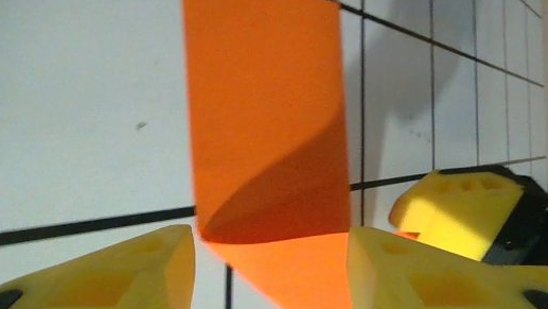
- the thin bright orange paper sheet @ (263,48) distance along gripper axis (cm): 10.4
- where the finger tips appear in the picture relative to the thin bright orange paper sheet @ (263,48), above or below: below
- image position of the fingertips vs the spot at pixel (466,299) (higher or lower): higher
